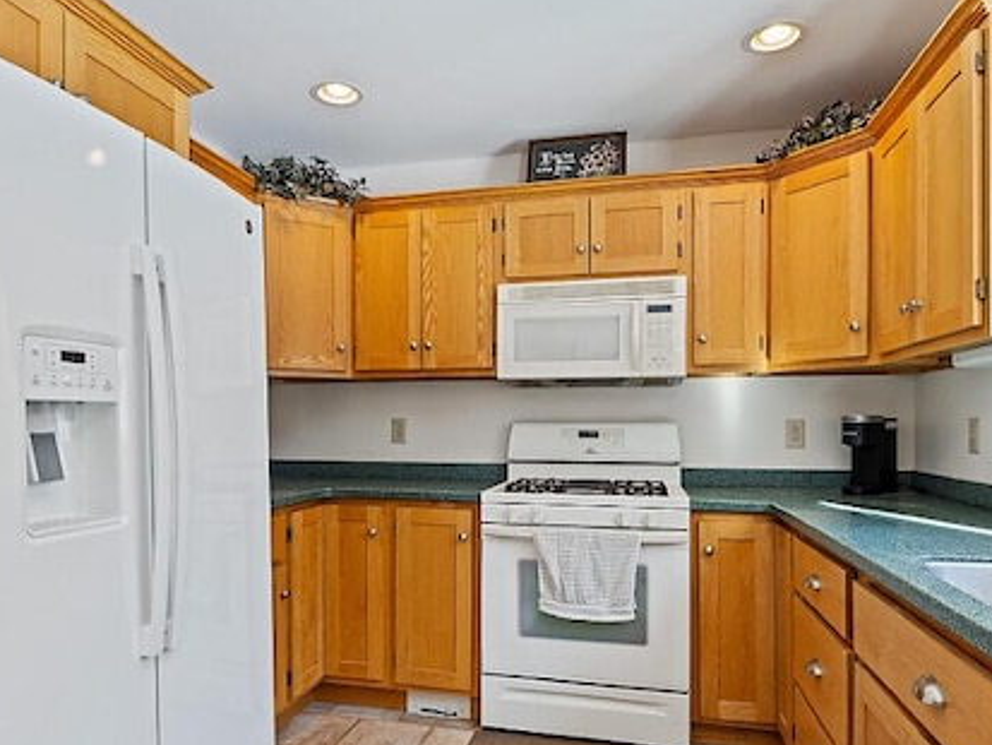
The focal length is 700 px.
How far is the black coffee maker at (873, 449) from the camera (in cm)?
262.3
